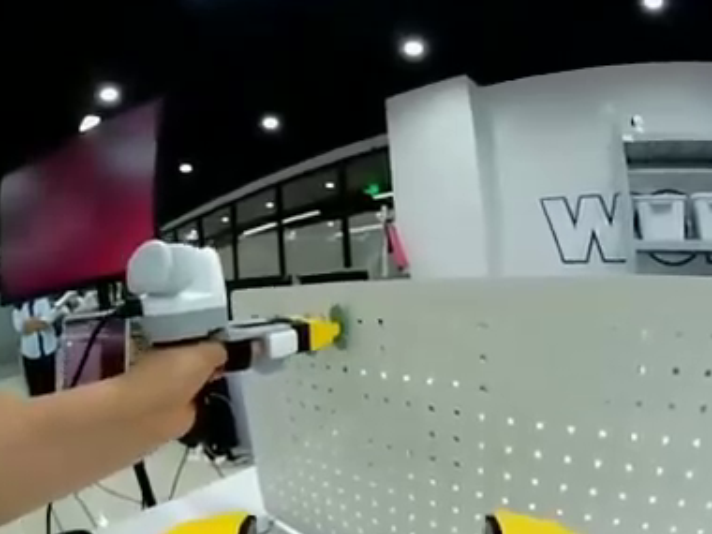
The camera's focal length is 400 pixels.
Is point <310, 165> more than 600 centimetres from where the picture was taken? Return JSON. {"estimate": false}
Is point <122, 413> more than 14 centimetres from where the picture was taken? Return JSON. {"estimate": true}
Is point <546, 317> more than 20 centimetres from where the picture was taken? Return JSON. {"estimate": true}
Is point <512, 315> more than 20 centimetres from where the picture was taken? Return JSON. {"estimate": true}
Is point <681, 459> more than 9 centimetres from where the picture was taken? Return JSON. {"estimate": true}
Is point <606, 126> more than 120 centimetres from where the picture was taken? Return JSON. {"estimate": true}
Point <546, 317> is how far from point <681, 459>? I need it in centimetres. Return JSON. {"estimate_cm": 15.4}
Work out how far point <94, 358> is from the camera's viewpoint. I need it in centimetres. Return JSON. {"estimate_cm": 78.2}
